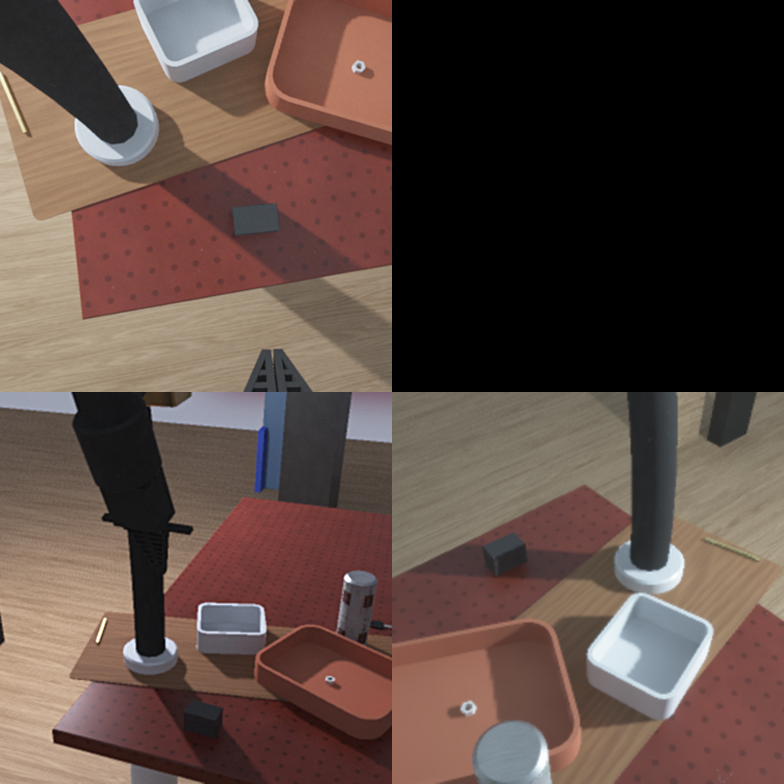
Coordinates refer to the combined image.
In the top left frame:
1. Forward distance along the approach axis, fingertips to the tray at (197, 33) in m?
Looks like 0.369 metres.
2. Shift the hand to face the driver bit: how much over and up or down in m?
Approximately 0.276 metres to the left and 0.107 metres up.
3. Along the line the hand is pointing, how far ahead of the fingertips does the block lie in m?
0.261 metres or so.
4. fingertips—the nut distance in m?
Distance is 0.413 metres.
